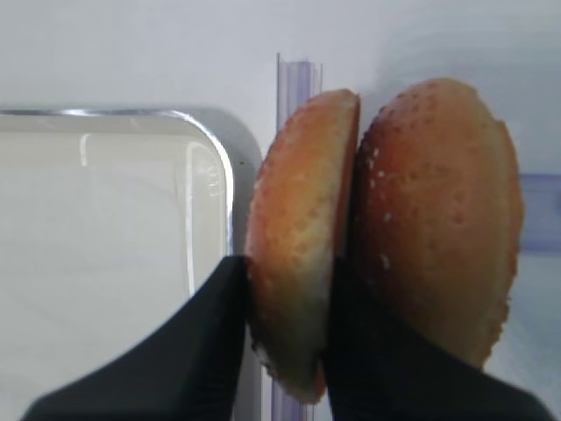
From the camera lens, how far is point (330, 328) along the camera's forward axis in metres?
0.099

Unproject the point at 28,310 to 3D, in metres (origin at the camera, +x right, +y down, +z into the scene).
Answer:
(-0.136, 0.061, 0.231)

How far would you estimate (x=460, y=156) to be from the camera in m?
0.101

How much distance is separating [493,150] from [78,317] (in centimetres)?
21.4

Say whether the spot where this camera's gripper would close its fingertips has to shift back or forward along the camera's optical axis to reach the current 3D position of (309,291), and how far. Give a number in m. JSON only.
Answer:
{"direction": "back", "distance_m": 0.029}

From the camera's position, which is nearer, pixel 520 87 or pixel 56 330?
pixel 520 87

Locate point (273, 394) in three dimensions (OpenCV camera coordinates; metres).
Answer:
(-0.005, 0.099, 0.216)

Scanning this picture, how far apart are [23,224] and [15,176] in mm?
25

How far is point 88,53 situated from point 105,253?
98 millimetres

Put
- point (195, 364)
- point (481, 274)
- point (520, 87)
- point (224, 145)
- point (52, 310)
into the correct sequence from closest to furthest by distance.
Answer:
point (195, 364), point (481, 274), point (520, 87), point (224, 145), point (52, 310)

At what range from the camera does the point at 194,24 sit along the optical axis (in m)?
0.196

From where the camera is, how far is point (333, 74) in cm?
19.0

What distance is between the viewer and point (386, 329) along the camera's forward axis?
0.081 metres

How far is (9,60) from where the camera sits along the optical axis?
0.212 m

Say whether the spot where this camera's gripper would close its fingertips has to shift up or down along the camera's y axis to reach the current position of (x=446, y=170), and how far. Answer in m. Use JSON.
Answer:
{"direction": "up", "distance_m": 0.031}

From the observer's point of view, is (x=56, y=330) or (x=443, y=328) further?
(x=56, y=330)

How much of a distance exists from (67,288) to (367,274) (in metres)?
0.177

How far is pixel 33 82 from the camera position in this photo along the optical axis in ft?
0.694

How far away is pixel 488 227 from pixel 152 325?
0.584 ft

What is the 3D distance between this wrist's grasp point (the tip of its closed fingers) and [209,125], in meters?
0.105

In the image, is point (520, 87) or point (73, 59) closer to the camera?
point (520, 87)

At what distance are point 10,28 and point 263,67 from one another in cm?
12.7

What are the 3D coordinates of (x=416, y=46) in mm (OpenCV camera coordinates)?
(57, -64, 182)

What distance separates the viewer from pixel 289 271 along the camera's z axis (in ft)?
0.309

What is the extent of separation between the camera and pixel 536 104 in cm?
17.5

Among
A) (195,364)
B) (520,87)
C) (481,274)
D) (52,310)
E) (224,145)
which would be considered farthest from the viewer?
(52,310)

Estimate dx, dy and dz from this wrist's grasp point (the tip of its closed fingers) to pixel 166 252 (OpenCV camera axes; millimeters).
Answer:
(-57, 2, 91)
